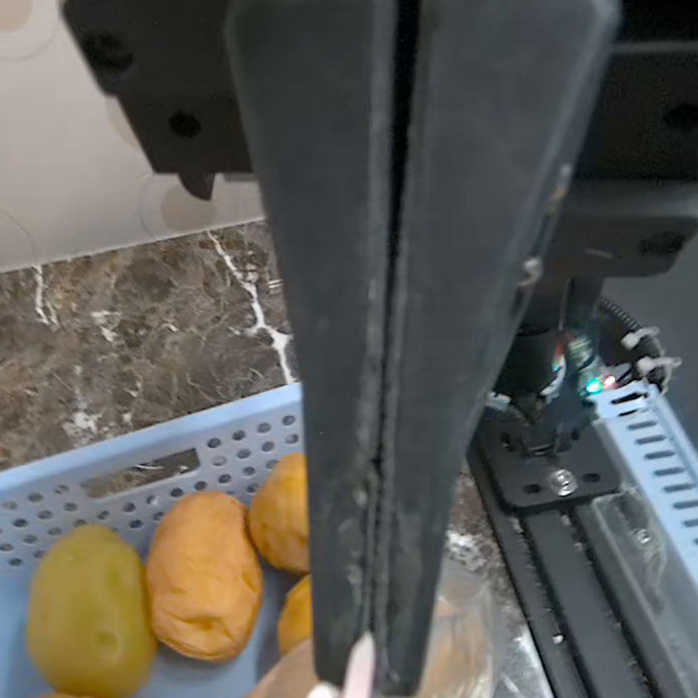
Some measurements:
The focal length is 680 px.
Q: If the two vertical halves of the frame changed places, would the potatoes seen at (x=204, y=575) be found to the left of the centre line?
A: no
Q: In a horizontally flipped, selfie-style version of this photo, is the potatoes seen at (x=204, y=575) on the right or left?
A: right
